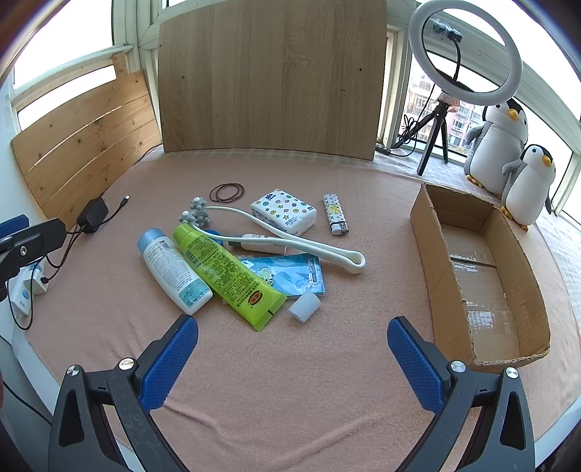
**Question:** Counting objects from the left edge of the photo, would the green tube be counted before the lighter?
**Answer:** yes

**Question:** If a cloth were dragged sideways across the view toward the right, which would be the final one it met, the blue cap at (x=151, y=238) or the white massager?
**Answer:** the white massager

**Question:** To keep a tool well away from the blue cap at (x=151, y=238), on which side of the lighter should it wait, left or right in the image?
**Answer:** right

